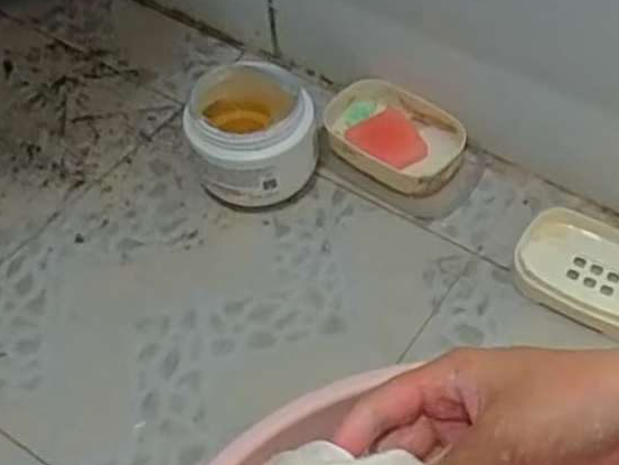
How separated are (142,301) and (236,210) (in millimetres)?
106

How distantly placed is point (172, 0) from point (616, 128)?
478 mm

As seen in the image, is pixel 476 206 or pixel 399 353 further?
pixel 476 206

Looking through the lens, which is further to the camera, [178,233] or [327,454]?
[178,233]

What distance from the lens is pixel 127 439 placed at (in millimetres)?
551

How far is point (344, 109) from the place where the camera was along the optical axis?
0.72 m

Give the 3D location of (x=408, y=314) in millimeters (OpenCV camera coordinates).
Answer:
(74, 61, 595)

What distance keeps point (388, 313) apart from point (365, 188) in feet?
0.41

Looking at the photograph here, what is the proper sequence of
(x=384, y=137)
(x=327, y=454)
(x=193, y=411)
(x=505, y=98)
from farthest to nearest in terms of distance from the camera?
1. (x=384, y=137)
2. (x=505, y=98)
3. (x=193, y=411)
4. (x=327, y=454)

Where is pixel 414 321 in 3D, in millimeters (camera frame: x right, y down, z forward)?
(79, 66, 593)

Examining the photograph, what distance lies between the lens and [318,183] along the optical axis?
0.68m

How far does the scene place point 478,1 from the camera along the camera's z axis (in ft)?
1.95

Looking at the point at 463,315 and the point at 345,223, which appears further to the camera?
the point at 345,223

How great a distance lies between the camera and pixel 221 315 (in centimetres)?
60.7

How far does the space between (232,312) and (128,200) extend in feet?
0.48

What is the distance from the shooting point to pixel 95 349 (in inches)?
23.50

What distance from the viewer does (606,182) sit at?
62.5 centimetres

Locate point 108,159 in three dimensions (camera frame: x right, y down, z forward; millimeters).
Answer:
(-172, -63, 715)

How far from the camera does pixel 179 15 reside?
2.759ft

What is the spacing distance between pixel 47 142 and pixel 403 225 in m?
0.33

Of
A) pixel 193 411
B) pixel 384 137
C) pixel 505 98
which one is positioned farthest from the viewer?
pixel 384 137

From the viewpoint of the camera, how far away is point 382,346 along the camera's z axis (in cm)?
58.1

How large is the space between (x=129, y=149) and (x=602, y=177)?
0.41 m
